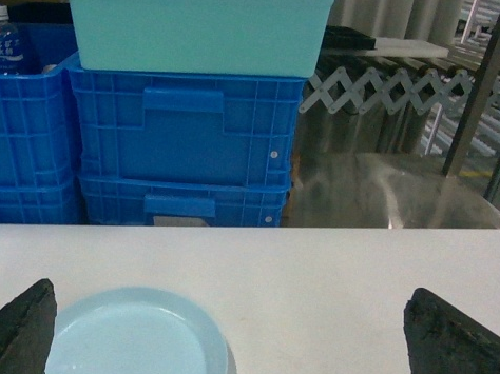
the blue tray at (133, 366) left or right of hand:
left
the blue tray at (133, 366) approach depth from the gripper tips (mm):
183
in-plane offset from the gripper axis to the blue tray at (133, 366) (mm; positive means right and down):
[-66, 258]
